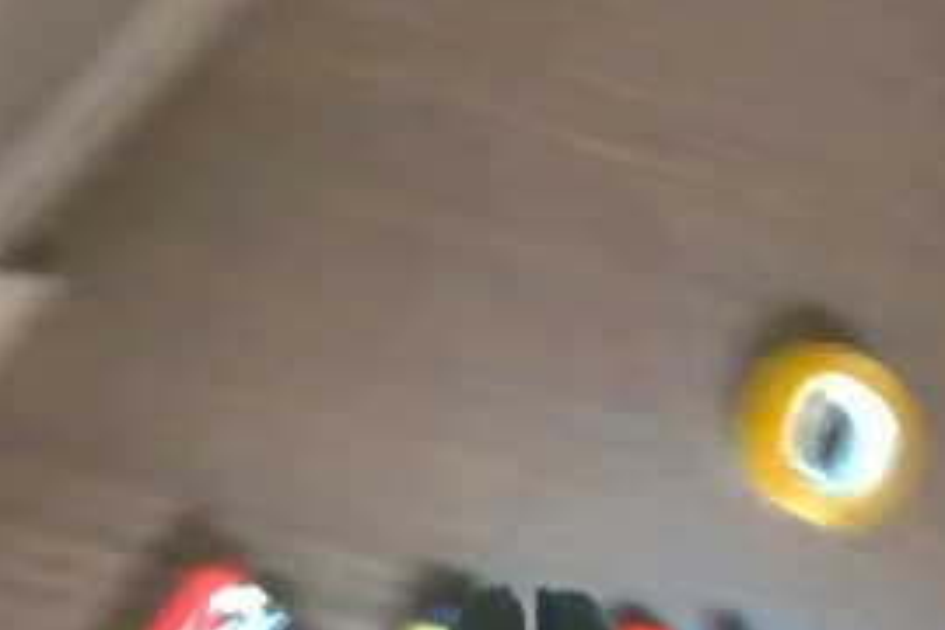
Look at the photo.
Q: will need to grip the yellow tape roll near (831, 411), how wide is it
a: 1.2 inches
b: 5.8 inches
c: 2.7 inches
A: c
